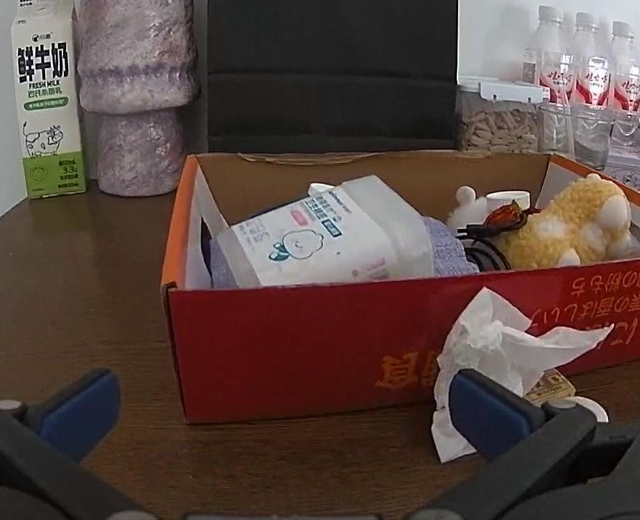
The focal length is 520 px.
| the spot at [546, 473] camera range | 7 cm |
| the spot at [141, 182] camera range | 52 cm |
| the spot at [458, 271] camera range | 27 cm |
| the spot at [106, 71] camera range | 46 cm |
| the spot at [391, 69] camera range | 50 cm |
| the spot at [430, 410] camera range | 24 cm |
